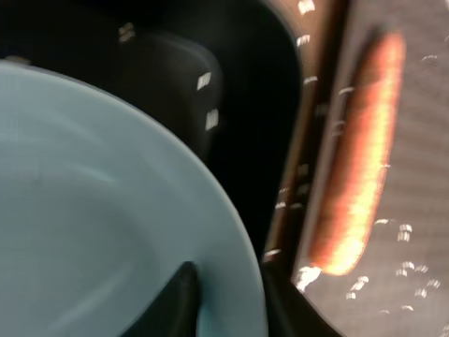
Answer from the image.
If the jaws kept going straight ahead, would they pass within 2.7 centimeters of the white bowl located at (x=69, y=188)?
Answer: No.
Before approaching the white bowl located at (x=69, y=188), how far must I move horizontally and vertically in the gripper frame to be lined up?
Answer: Left by 5.1 centimeters; up by 2.3 centimeters.
